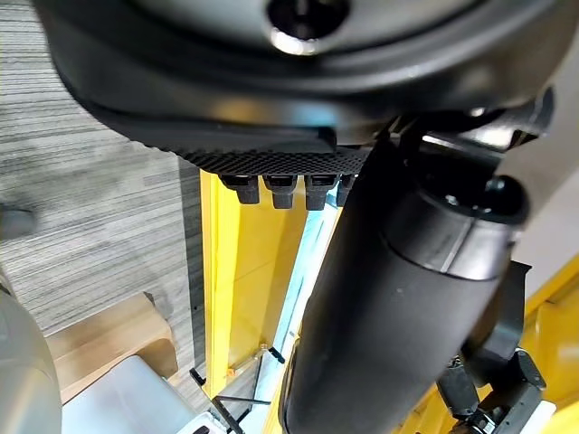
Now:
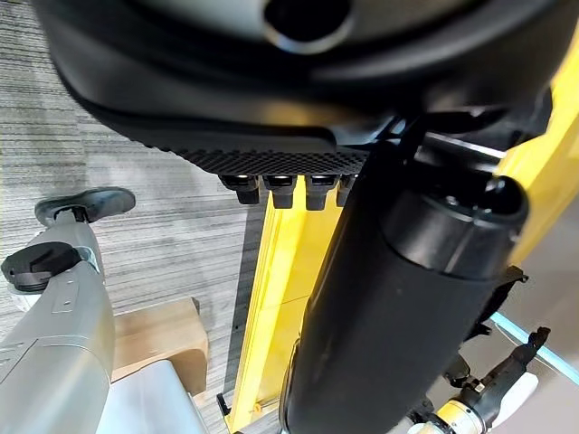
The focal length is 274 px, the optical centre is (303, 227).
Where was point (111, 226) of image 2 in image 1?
[38, 243]
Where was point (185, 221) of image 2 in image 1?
[118, 222]
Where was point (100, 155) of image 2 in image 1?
[8, 175]
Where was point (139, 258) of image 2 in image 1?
[78, 267]
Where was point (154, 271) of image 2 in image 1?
[97, 277]
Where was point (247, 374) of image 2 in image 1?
[215, 346]
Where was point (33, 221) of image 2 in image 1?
out of view
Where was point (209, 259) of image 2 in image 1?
[153, 252]
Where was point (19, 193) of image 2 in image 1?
out of view
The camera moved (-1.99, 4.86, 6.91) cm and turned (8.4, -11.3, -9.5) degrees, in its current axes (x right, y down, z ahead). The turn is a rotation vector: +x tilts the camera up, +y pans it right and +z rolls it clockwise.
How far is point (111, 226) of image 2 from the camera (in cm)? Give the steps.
Match in image 1: (38, 243)
Lens distortion: small
Corrected for the turn = (38, 243) rotated by (-8.4, 11.3, 9.5) degrees = (123, 244)
Parallax in y = 244 - 226 = 18 px
Pixels from centre = 244 - 227 = 17 px
Depth = (focal length · move down - pixels from centre · move ahead) / parallax = (274 · 4.86 - 17 · 6.91) / 18 = (1331.64 - 117.47) / 18 = 1214.17 / 18 = 67.5 cm
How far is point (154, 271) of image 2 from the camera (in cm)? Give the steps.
Match in image 1: (97, 277)
Lens distortion: small
Corrected for the turn = (97, 277) rotated by (-8.4, 11.3, 9.5) degrees = (159, 283)
Parallax in y = 283 - 271 = 12 px
Pixels from centre = 283 - 227 = 56 px
Depth = (focal length · move down - pixels from centre · move ahead) / parallax = (274 · 4.86 - 56 · 6.91) / 12 = (1331.64 - 386.96) / 12 = 944.68 / 12 = 78.7 cm
